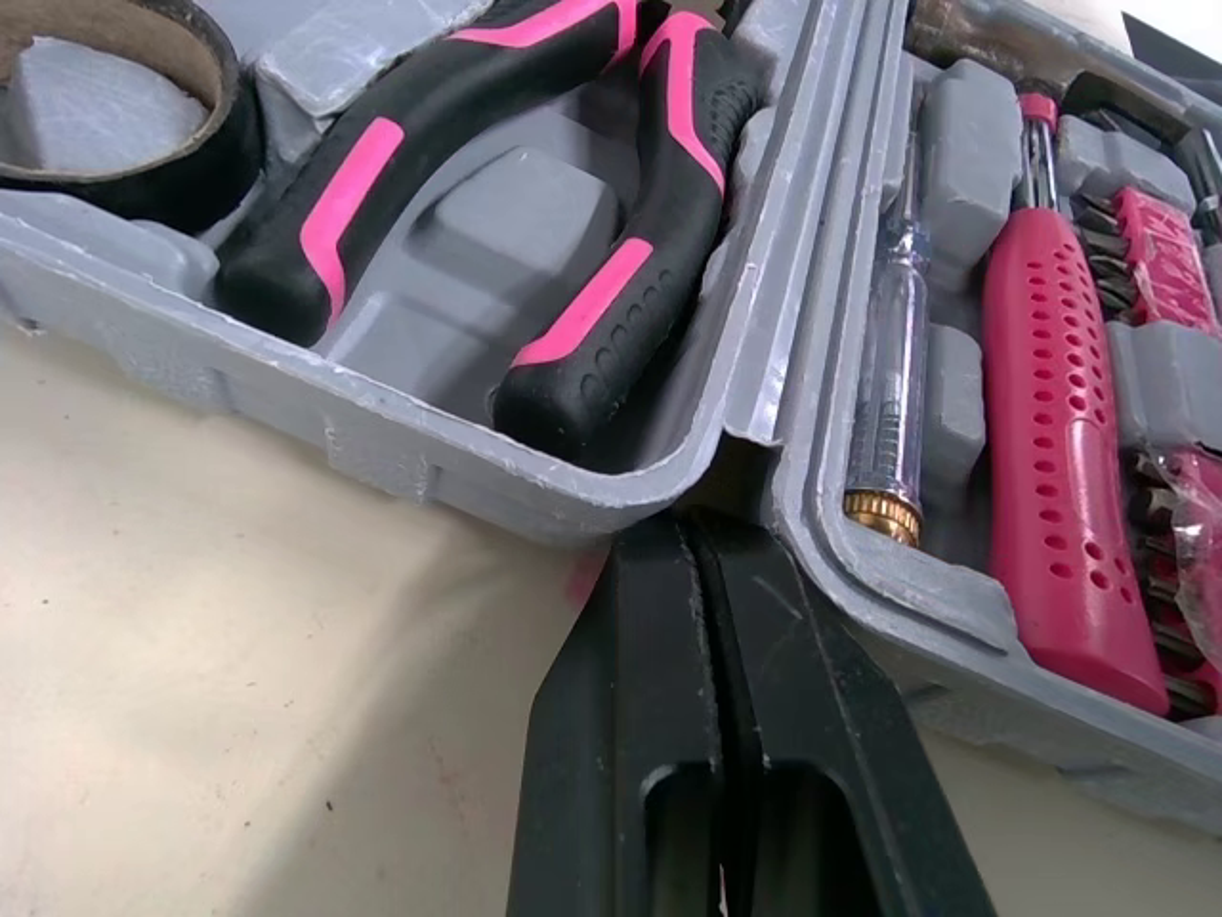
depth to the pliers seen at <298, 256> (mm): 82
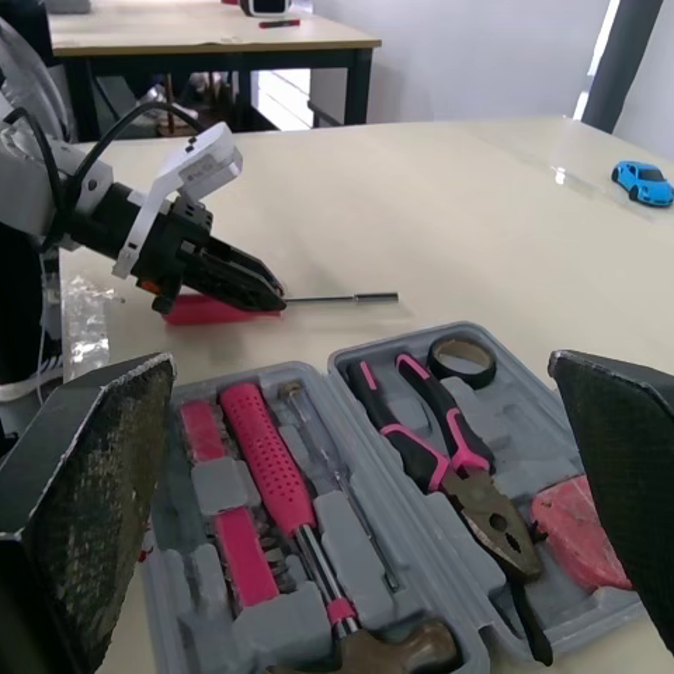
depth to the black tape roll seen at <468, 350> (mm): 368
